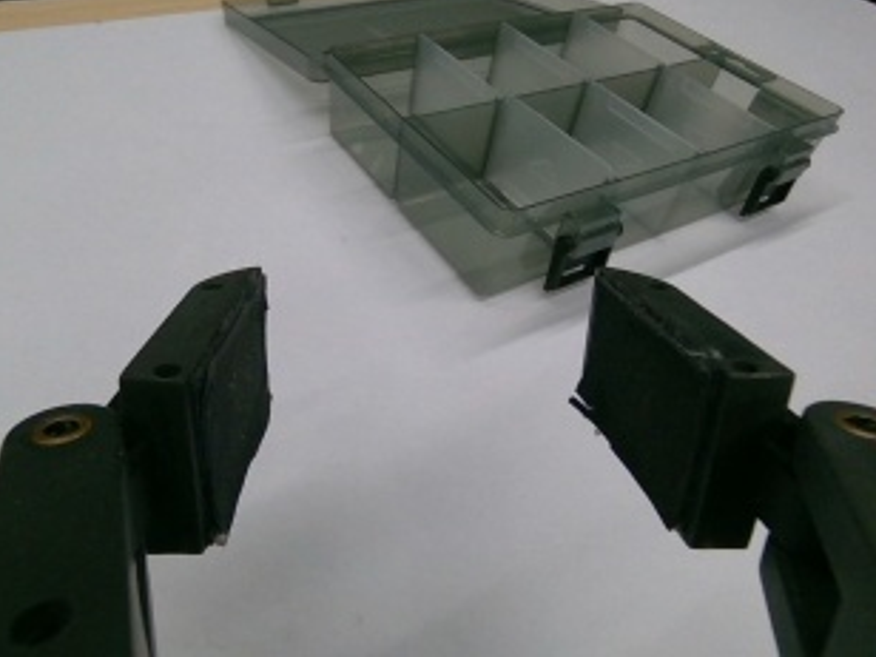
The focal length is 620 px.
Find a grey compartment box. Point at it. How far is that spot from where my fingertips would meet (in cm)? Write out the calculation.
Where the fingertips would meet: at (417, 289), depth ≈ 10.8 cm
Grey compartment box: at (533, 163), depth ≈ 24.7 cm
Forward = object depth − fingertip depth = 24.7 − 10.8 = 13.9 cm
Right of the fingertips ≈ 5.3 cm
Down from the fingertips ≈ -5.7 cm
Straight-line distance = √(forward² + right² + down²) = √(13.9² + 5.3² + (-5.7)²) = 15.9 cm
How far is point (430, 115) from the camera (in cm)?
23.4
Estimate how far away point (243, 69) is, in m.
0.329
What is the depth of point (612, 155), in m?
0.271
